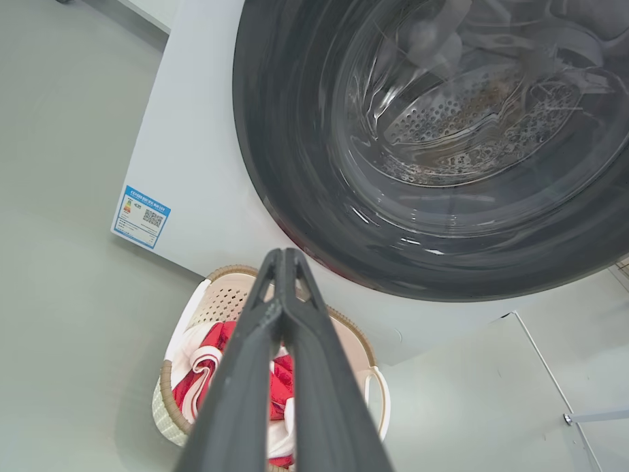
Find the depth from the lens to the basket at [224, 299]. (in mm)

505 millimeters

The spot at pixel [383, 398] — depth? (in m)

0.47 meters

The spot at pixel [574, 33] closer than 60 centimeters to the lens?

yes

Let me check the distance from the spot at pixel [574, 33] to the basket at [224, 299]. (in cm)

50 centimeters

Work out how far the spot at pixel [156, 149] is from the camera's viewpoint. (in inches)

16 inches

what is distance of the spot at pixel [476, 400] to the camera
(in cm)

91 centimeters

